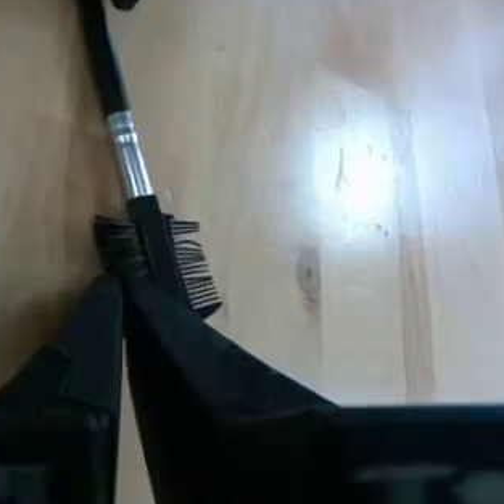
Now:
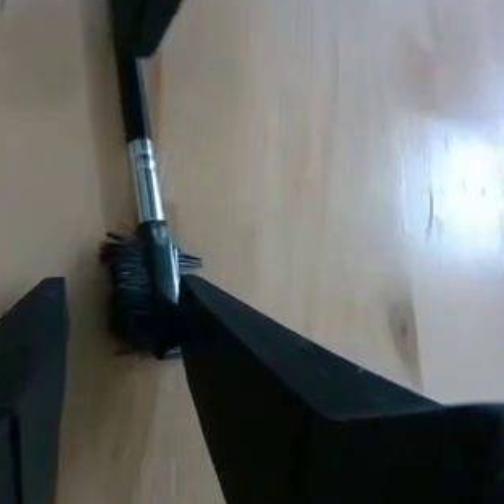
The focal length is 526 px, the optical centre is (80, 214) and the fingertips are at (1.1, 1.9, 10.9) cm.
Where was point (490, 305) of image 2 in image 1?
[381, 265]
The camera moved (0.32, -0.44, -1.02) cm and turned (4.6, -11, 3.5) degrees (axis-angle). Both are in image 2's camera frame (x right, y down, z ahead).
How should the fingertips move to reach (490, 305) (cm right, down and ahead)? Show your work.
Match in image 1: (381, 265)
Lens distortion: small
Without the rotation = (381, 265) rotated by (-4.6, 11, -3.5) degrees = (543, 294)
Disparity in x = 543 - 490 = 53 px
Pixels from centre = 543 - 80 = 463 px
Depth = (focal length * move right - pixels from centre * move ahead) / disparity = (526 * 0.32 - 463 * (-1.02)) / 53 = (168.32 - (-472.26)) / 53 = 640.58 / 53 = 12.1 cm
Right of the camera ≈ 9.6 cm
Down from the camera ≈ 2.1 cm
Offset = (right, down, depth) - fingertips = (9.6, 2.1, 12.1) - (1.1, 1.9, 10.9) = (8.5, 0.2, 1.2) cm
Between the fingers? no
